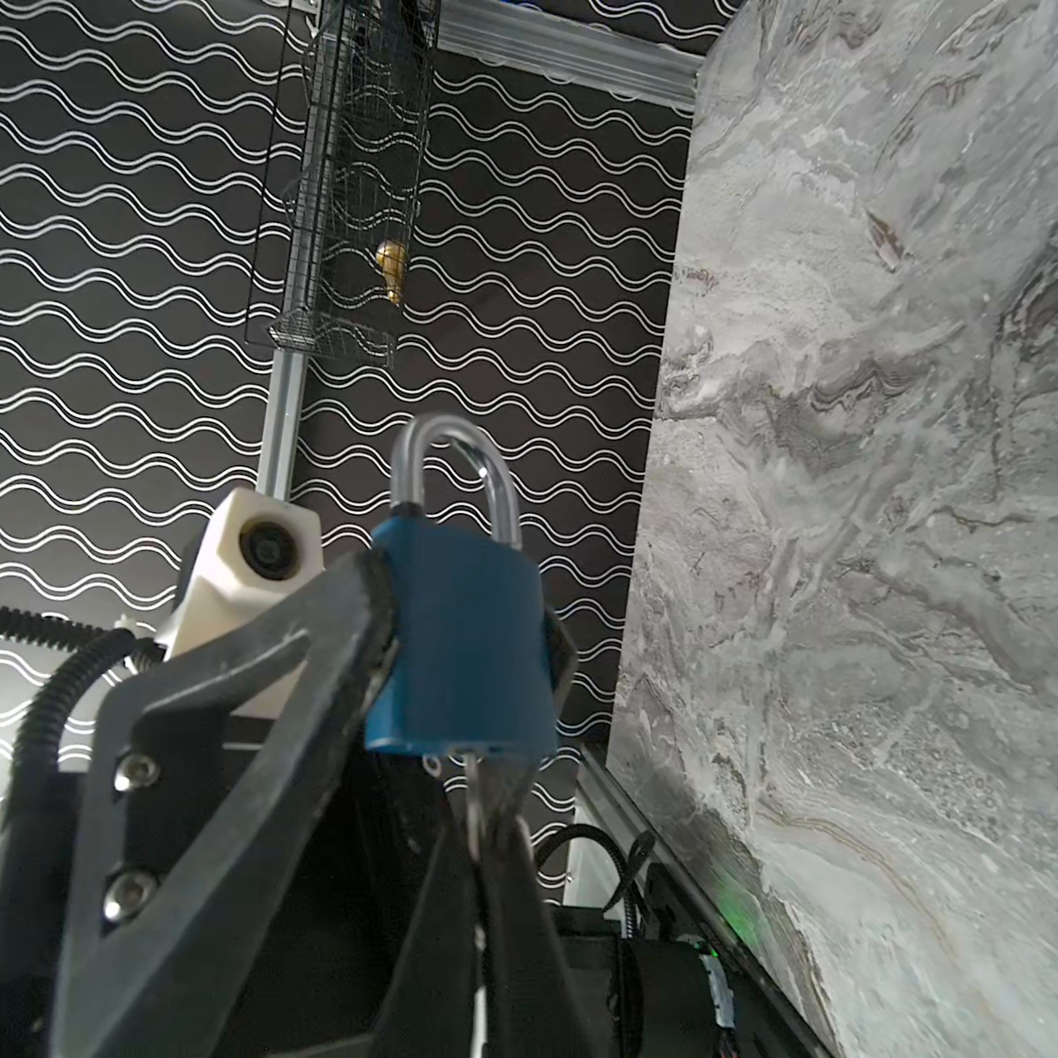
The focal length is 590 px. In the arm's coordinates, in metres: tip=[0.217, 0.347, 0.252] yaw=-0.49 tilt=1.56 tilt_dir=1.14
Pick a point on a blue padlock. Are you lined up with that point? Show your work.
Blue padlock: pixel (465, 696)
Spot straight below the gripper: (474, 851)
Gap right in the picture ≈ 0.020 m
Gap up in the picture ≈ 0.011 m
Picture right, in the arm's axes = (cos(yaw), sin(yaw)) = (cos(-0.49), sin(-0.49)) = (0.882, -0.471)
Picture up, in the arm's axes = (-sin(yaw), cos(yaw)) = (0.471, 0.882)
Move = gap right × picture right + gap up × picture up = 0.020 × (0.882, -0.471) + 0.011 × (0.471, 0.882) = (0.023, 0.000) m
Target = tip + move = (0.217, 0.347) + (0.023, 0.000) = (0.240, 0.347) m
Length of the move = √(0.023² + 0.000²) = 0.023 m
Lined up (within 0.02 m)? 0.023 ≥ 0.02, so no
